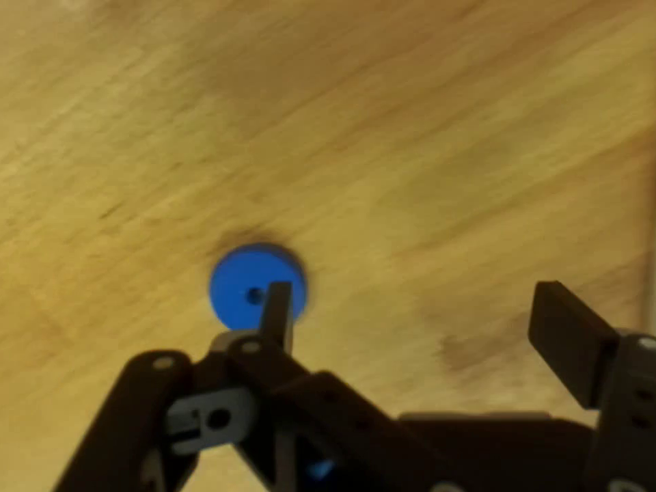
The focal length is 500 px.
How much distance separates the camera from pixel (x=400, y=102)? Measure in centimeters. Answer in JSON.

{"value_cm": 17.3}

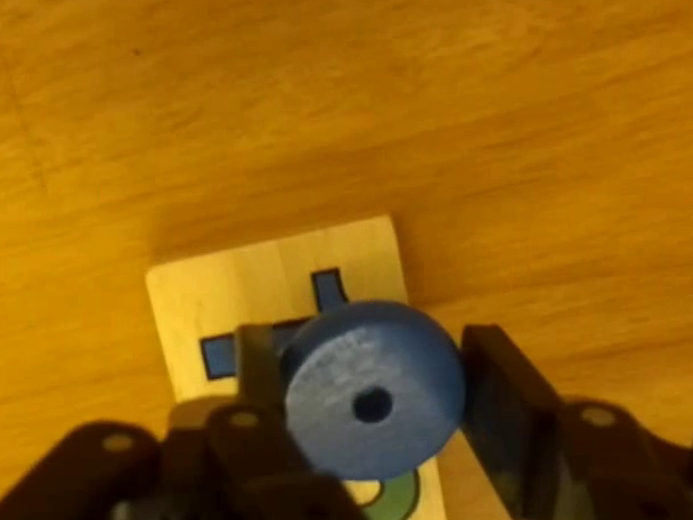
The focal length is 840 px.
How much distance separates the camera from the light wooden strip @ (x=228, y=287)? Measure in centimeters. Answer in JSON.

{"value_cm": 17.9}

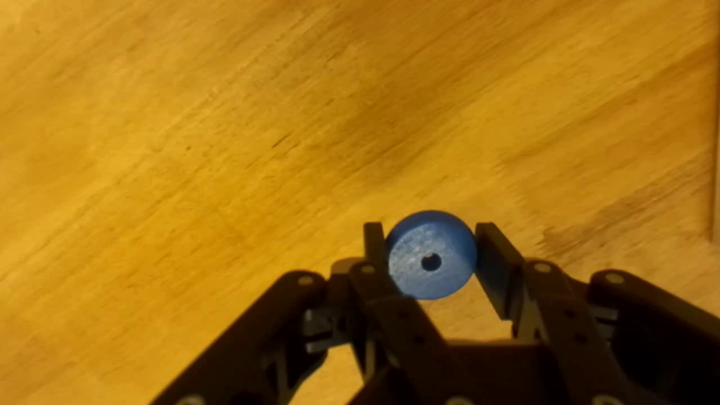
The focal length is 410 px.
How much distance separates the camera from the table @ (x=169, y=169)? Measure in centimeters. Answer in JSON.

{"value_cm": 21.0}

